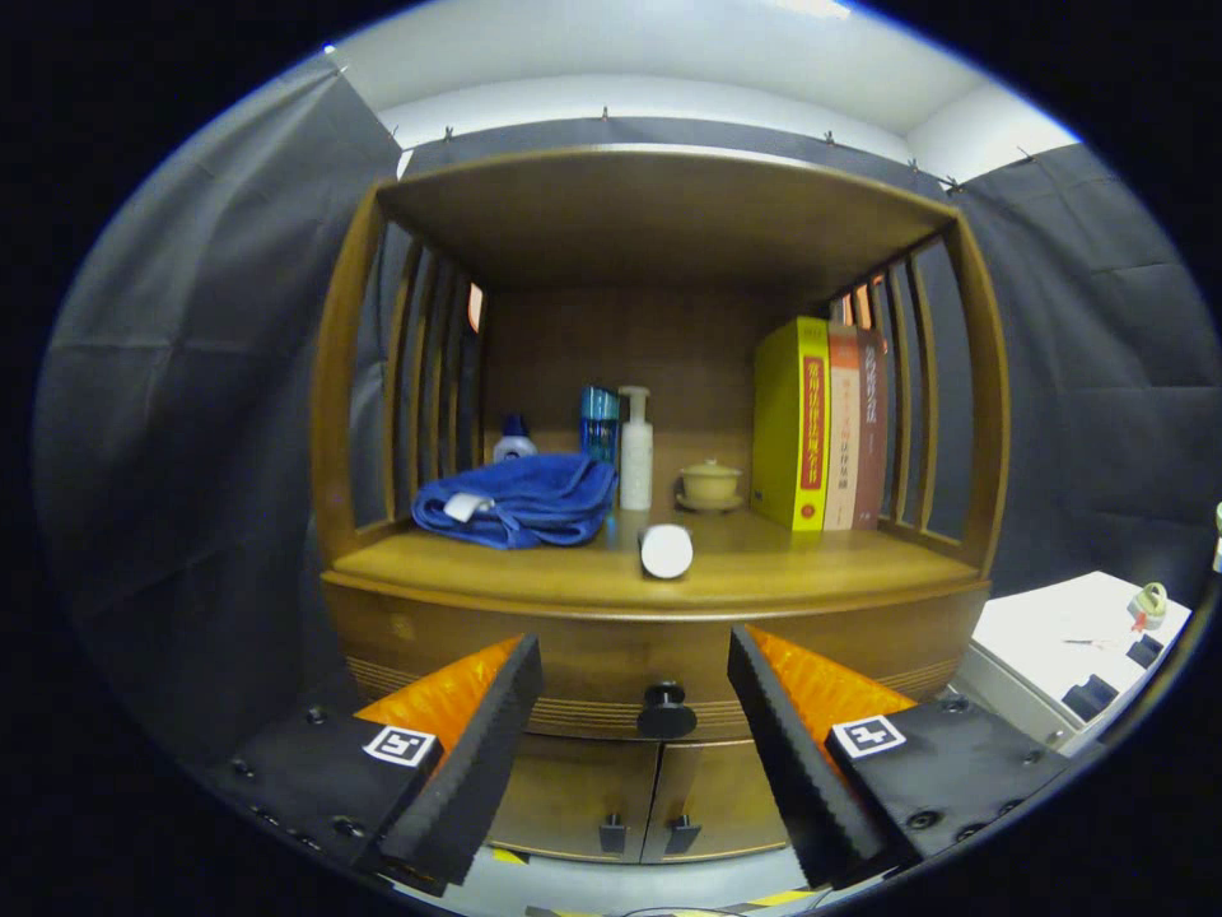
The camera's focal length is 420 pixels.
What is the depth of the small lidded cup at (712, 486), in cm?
56.4
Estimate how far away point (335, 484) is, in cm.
27.9
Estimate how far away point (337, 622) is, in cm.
25.6
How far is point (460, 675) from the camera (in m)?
0.108
